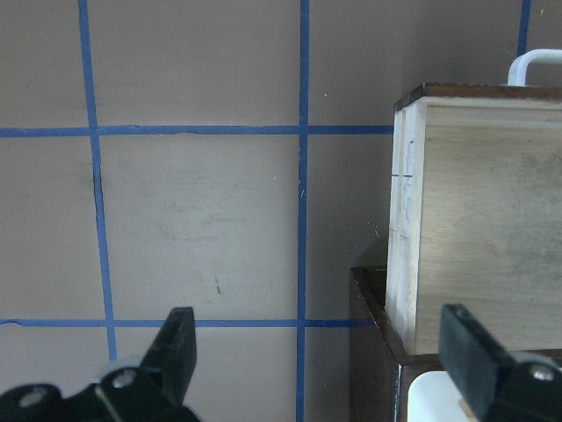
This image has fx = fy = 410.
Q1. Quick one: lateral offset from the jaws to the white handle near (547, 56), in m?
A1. Around 0.187 metres right.

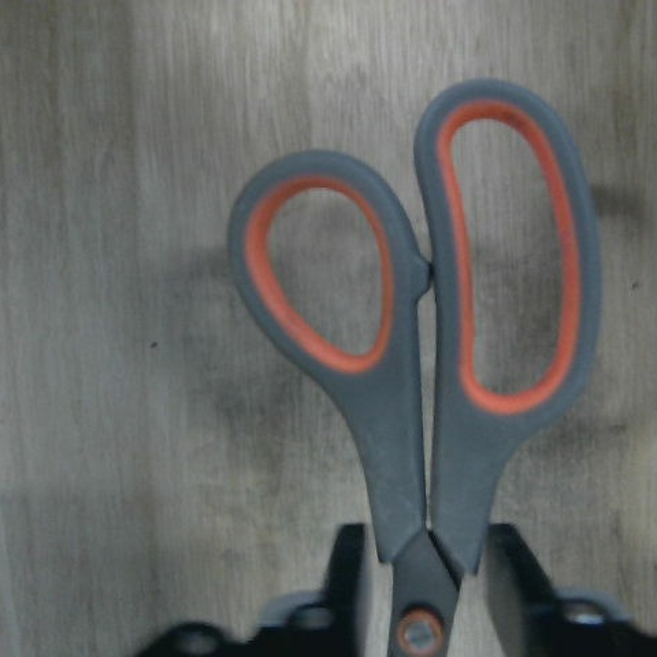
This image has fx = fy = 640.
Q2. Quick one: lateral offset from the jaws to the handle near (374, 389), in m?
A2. Around 0.013 metres left.

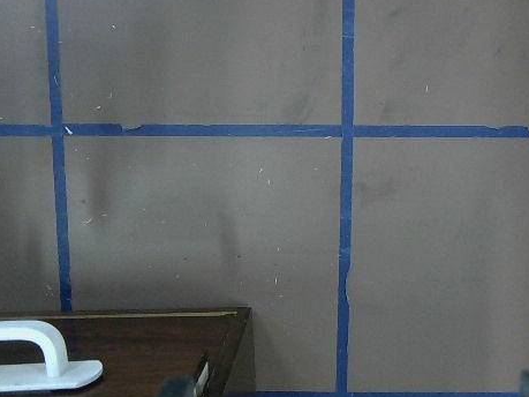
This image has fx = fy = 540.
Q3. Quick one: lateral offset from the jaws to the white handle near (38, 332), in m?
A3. Around 0.189 metres left.

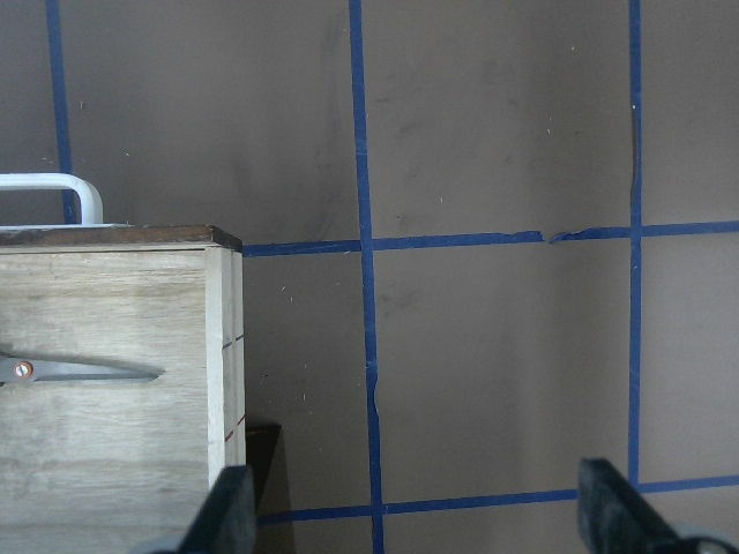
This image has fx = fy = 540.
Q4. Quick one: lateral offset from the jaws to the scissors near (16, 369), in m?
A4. Around 0.231 metres left.

